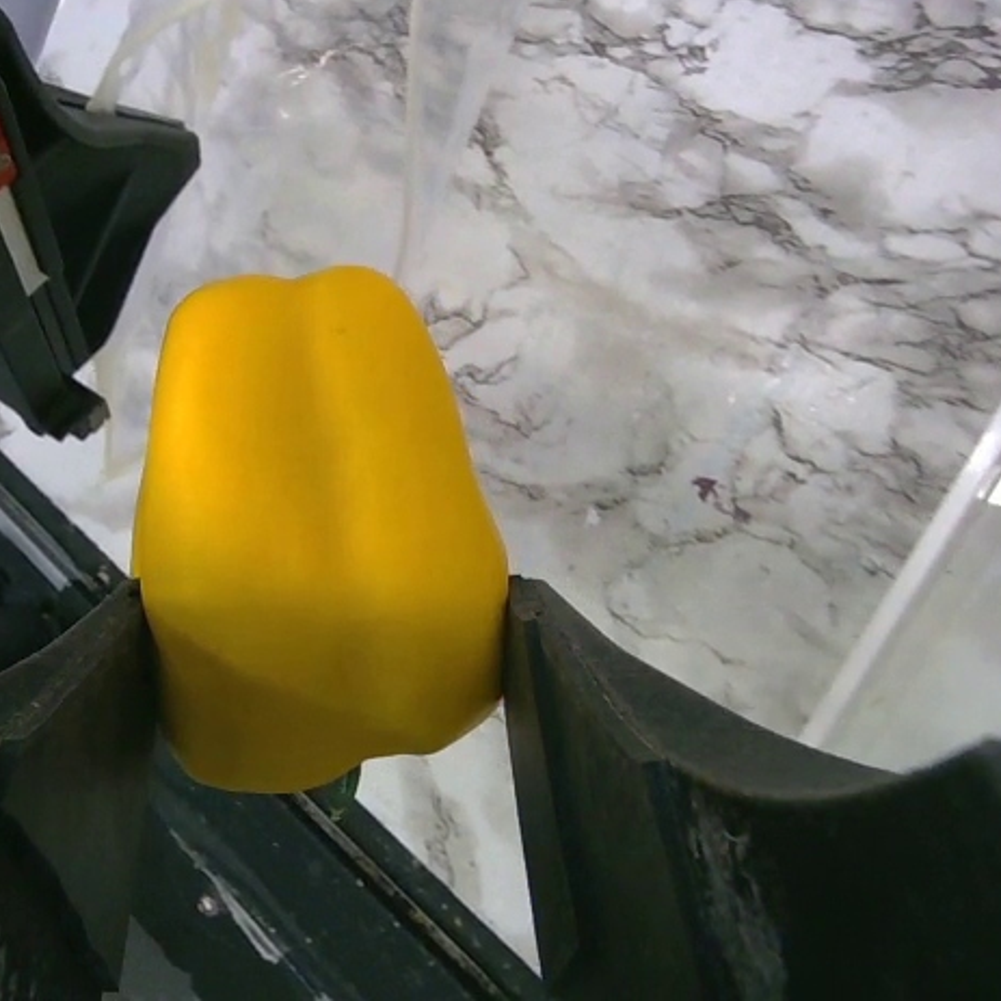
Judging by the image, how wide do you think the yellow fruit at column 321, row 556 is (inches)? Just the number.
2.1
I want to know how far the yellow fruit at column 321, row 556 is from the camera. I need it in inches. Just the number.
4.9
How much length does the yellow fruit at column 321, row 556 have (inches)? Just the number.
3.1
